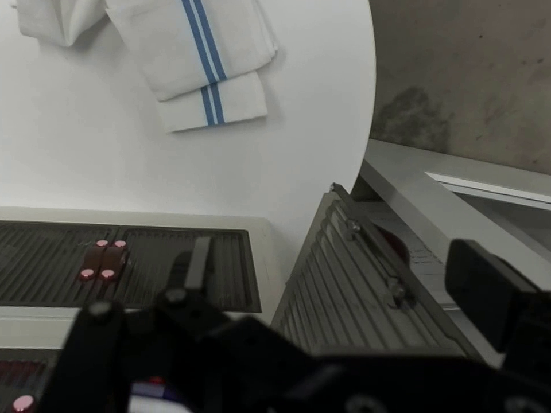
the spot at 67,81 depth value ... 23.0 inches
range the spot at 67,81 to the door at 352,275 ... 20.2 inches
nearest pick (the spot at 308,51, the door at 352,275) ... the door at 352,275
